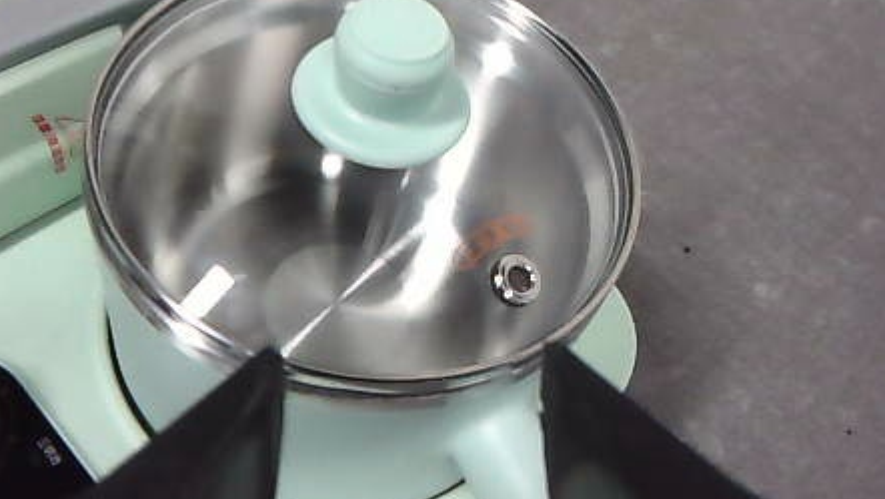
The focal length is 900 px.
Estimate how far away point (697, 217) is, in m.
0.458
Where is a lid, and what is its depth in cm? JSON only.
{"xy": [347, 243], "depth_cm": 31.6}
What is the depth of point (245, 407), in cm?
10.1
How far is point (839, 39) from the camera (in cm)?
57.3
